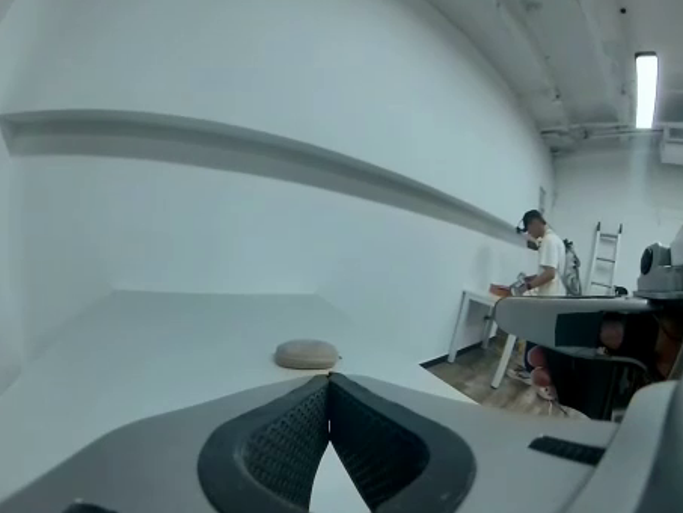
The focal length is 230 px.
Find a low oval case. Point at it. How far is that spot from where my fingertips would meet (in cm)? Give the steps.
Where the fingertips would meet: at (337, 365), depth ≈ 11.0 cm
Low oval case: at (305, 355), depth ≈ 59.8 cm
Forward = object depth − fingertip depth = 59.8 − 11.0 = 48.8 cm
Right of the fingertips ≈ -5.3 cm
Down from the fingertips ≈ 20.7 cm
Straight-line distance = √(forward² + right² + down²) = √(48.8² + (-5.3)² + 20.7²) = 53.3 cm
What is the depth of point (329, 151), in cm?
110.4
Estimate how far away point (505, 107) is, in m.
1.886
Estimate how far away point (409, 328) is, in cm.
181.8
